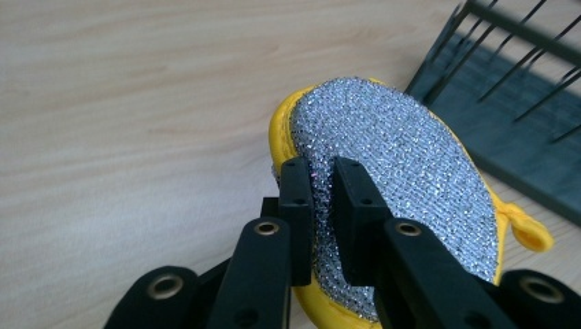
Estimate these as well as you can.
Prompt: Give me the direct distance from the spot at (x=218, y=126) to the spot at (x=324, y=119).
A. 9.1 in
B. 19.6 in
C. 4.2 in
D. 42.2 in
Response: C

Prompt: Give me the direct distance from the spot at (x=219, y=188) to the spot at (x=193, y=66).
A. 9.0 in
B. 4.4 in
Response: B

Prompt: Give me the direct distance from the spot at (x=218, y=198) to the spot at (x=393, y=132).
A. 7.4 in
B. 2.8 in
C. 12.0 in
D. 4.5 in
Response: D

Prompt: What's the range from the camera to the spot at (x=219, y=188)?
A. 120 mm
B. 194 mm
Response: B

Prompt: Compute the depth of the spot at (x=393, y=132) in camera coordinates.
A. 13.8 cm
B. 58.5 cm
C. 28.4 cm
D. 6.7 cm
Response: A

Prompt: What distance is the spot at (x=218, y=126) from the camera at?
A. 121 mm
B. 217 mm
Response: B

